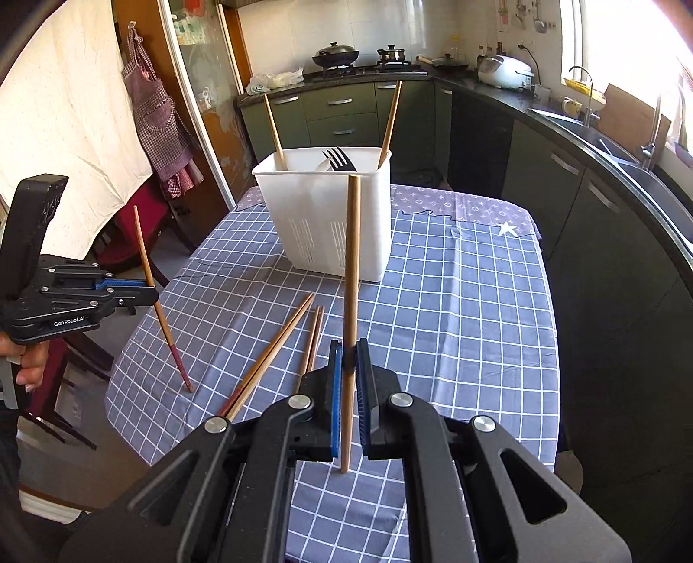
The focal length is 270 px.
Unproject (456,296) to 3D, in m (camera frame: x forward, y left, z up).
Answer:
(0.309, -0.139, -0.014)

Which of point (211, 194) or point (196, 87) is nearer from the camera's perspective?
point (196, 87)

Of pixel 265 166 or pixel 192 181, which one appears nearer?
pixel 265 166

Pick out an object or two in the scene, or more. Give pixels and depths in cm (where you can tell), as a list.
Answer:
- white utensil holder [329,217]: 27.5 cm
- sink [622,154]

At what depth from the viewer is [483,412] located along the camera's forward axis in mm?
219

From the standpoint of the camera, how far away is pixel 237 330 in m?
0.32

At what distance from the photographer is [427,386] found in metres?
0.25

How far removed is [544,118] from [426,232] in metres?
0.80

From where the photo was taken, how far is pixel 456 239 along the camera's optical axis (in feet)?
1.22

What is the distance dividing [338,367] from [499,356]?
0.23m

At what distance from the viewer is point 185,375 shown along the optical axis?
264 mm

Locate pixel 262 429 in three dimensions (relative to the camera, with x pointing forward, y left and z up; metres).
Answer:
(0.067, 0.024, -0.042)

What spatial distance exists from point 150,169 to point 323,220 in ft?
4.16

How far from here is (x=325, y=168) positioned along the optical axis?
289 millimetres

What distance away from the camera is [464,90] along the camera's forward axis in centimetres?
97.7

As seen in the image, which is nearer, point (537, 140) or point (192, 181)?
point (537, 140)

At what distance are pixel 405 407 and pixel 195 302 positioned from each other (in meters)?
0.38

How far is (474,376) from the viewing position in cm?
24.4
